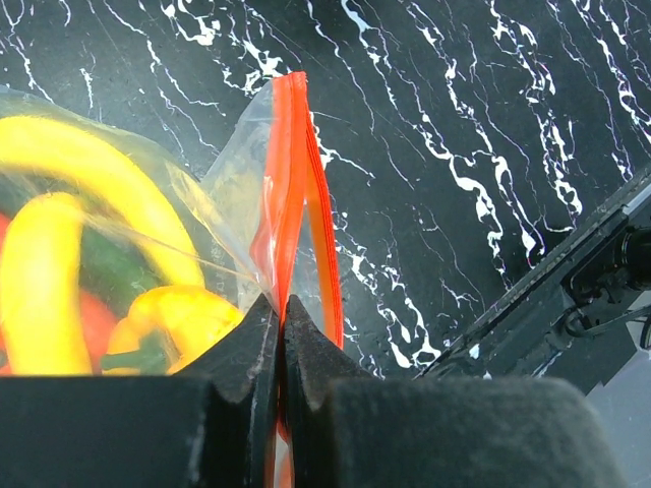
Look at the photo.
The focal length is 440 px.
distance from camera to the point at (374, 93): 37.8 cm.
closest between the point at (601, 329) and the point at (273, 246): The point at (273, 246).
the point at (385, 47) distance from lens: 38.7 cm.
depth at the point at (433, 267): 38.5 cm.
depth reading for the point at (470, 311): 39.7 cm.
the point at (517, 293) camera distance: 42.3 cm.
